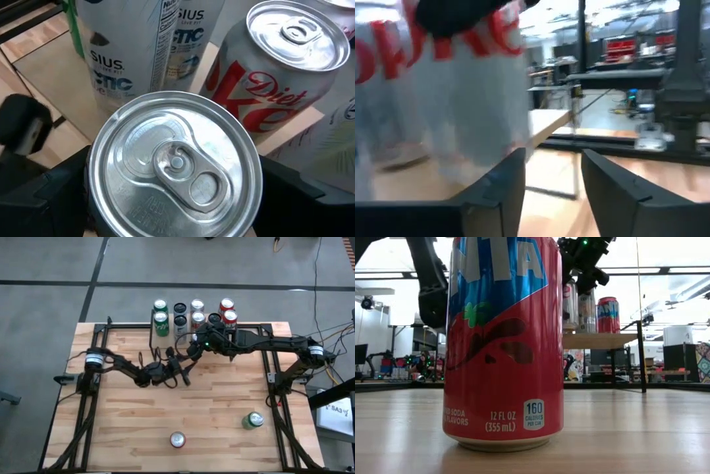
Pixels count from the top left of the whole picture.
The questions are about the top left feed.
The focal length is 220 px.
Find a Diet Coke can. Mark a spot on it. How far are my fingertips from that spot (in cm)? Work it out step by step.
Where the fingertips would meet: at (170, 157), depth ≈ 10.9 cm
Diet Coke can: at (279, 61), depth ≈ 10.5 cm
Ahead = object depth − fingertip depth = 10.5 − 10.9 = -0.4 cm
Right of the fingertips ≈ 5.2 cm
Down from the fingertips ≈ -4.7 cm
Total distance = √(ahead² + right² + down²) = √((-0.4)² + 5.2² + (-4.7)²) = 7.0 cm
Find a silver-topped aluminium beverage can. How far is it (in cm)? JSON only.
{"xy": [175, 166], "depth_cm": 7.0}
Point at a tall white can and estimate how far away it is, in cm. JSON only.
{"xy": [130, 47], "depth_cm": 10.9}
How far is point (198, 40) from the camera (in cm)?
17.0
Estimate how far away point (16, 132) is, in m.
0.152
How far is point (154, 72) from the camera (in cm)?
13.5
